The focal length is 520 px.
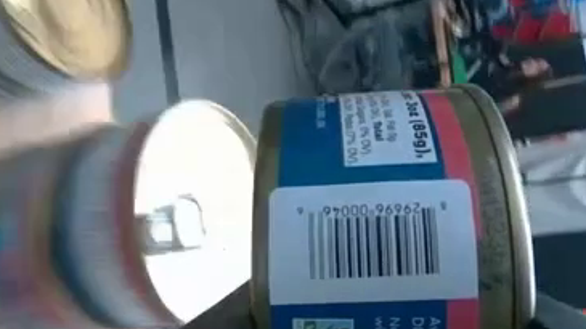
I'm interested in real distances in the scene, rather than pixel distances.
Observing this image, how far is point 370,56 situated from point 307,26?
0.431m

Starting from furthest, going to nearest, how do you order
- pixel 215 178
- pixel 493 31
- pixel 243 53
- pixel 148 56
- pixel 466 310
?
1. pixel 493 31
2. pixel 243 53
3. pixel 148 56
4. pixel 215 178
5. pixel 466 310

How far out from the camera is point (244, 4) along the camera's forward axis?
8.780 feet

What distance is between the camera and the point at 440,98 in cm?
9.5

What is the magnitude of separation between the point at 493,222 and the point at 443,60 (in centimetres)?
289.3

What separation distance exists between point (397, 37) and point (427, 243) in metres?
3.144

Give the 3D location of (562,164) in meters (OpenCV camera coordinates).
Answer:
(2.110, -0.003, 3.908)

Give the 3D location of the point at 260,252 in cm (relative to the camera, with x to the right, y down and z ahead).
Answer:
(-0.5, 1.4, 8.2)

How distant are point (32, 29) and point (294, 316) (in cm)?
23.6

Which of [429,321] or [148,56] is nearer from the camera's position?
[429,321]

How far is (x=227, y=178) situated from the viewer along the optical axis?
188 mm

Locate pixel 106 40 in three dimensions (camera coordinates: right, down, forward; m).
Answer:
(-0.102, -0.068, 0.302)

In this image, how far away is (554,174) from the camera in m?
3.935

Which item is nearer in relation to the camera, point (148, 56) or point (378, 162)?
point (378, 162)

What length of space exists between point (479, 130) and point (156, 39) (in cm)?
207.0

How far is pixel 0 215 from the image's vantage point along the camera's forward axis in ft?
0.610

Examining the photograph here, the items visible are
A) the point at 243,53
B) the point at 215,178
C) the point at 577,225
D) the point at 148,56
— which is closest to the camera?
the point at 215,178

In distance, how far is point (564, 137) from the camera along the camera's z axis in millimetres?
3837

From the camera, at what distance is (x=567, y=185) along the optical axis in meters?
3.890

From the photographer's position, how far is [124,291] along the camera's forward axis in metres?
0.164

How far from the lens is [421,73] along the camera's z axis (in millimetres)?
2967

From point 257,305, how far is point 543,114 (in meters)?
4.193

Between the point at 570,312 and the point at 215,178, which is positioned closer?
the point at 570,312
